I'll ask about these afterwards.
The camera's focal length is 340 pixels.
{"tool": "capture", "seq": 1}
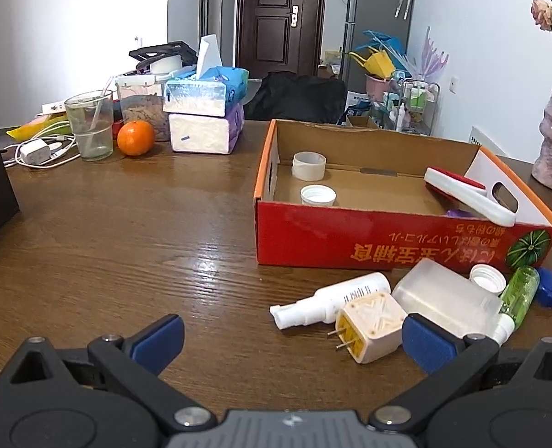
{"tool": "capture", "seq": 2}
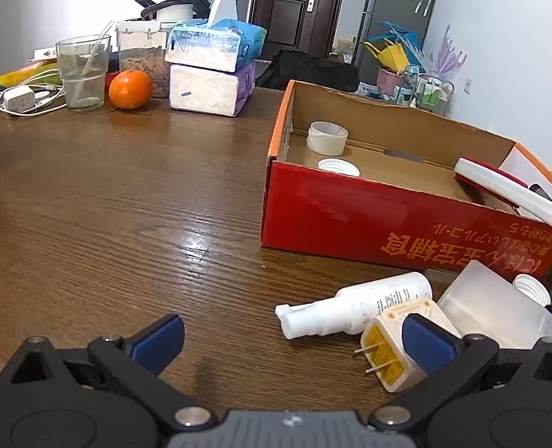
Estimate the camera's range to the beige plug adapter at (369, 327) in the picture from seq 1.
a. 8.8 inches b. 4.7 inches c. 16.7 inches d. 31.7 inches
a
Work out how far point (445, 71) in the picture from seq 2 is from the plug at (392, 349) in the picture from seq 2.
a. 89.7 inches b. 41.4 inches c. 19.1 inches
a
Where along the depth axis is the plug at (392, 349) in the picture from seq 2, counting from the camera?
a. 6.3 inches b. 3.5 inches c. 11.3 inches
a
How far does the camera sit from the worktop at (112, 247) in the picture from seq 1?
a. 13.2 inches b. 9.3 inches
a
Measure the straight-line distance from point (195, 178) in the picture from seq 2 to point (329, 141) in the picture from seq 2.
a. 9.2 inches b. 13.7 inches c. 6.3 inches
c
